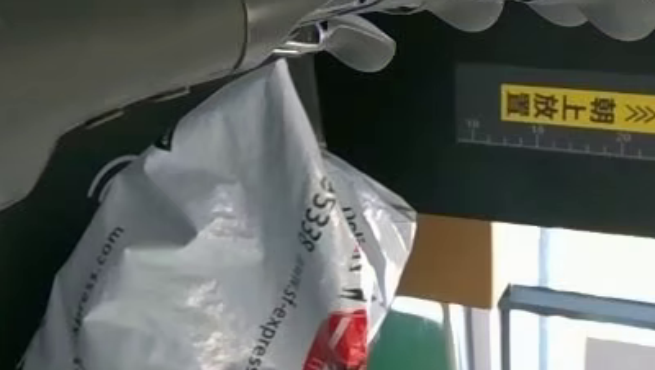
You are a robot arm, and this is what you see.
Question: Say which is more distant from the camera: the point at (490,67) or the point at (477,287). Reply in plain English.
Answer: The point at (477,287) is more distant.

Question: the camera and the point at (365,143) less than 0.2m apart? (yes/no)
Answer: No

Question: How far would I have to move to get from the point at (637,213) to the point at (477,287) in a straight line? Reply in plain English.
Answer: They're about 0.170m apart.

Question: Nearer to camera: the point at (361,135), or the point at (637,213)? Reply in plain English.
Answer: the point at (637,213)

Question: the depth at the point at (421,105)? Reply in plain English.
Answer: 0.355m.

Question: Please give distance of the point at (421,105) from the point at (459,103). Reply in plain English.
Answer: I get 0.021m.

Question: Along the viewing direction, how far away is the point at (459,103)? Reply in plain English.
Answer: Around 0.344m.

